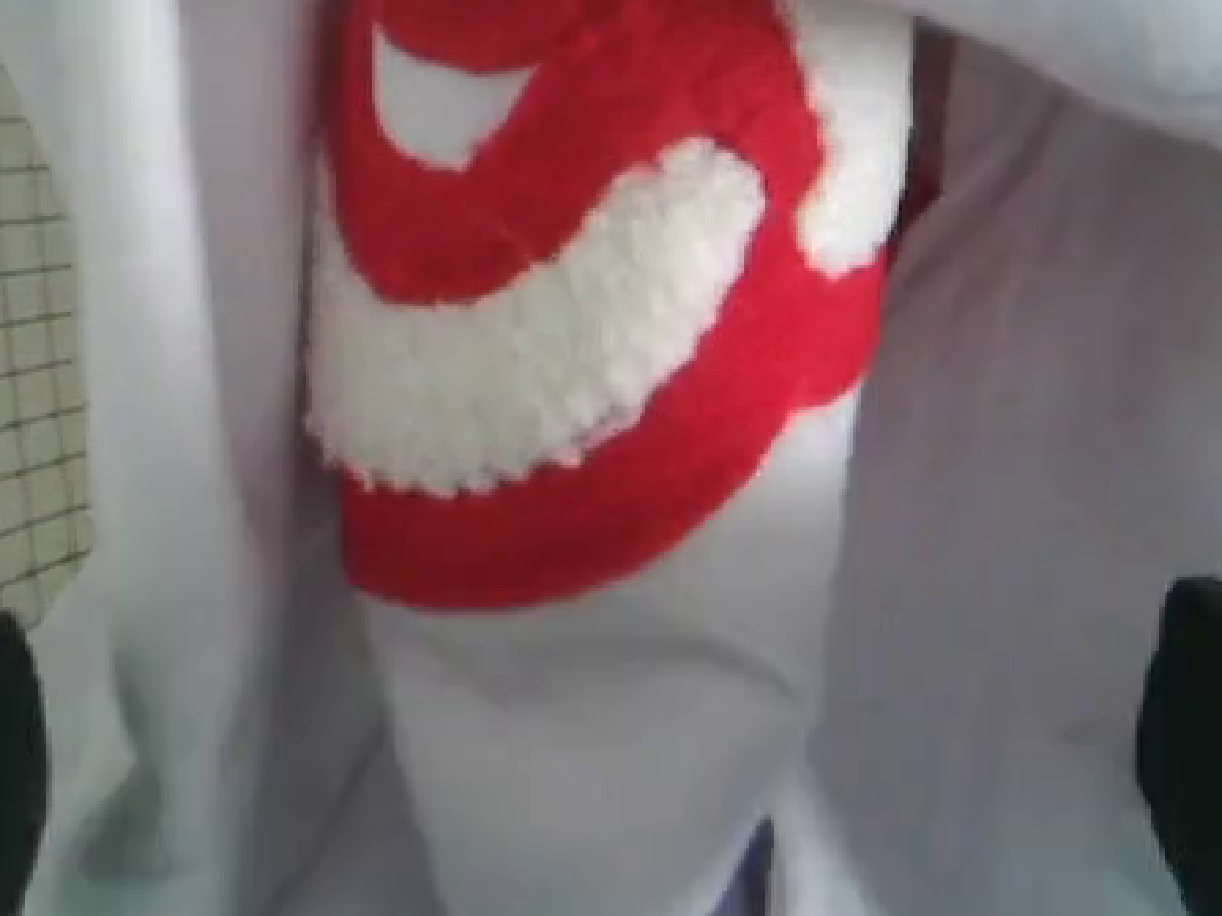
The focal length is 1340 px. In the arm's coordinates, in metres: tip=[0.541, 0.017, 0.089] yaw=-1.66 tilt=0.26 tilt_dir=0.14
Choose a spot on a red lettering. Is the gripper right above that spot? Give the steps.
Red lettering: at (575, 531)
Going straight down, the gripper lands at: (585, 689)
Error right in the image ≈ -0.002 m
Error up in the image ≈ 0.017 m
Image right, in the arm's axes = (cos(yaw), sin(yaw)) = (cos(-1.66), sin(-1.66)) = (-0.089, -0.996)
Image up, in the arm's axes = (-sin(yaw), cos(yaw)) = (0.996, -0.089)
Move = error right × image right + error up × image up = -0.002 × (-0.089, -0.996) + 0.017 × (0.996, -0.089) = (0.017, 0.000) m
New position = tip + move = (0.541, 0.017) + (0.017, 0.000) = (0.558, 0.017) m
Distance to move = √(0.017² + 0.000²) = 0.017 m
Lined up (within 0.02 m)? 0.017 < 0.02, so yes
